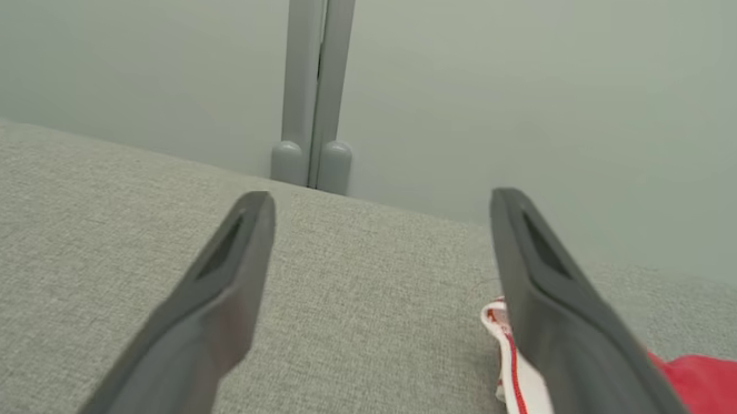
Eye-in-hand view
Comparing pixel 636,375 and pixel 143,275, the more distant object is pixel 143,275.
In camera coordinates, pixel 85,59 has a depth of 639 millimetres.
Looking at pixel 127,251 and pixel 364,33, what sits nearer the lens is pixel 127,251.
